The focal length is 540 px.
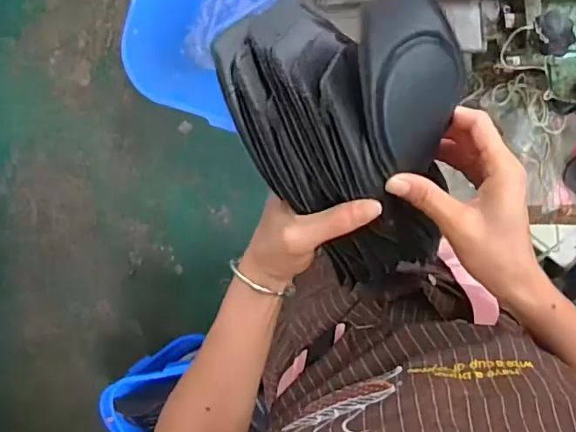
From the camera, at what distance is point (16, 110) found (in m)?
1.584

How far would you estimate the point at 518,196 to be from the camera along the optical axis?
325mm

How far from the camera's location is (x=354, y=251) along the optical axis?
393 mm

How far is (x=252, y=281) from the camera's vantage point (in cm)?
38.4

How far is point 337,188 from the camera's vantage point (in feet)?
1.087

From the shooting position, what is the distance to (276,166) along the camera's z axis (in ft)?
1.077

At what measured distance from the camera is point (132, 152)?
1.527m

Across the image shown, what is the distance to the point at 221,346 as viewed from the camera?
39.6 centimetres
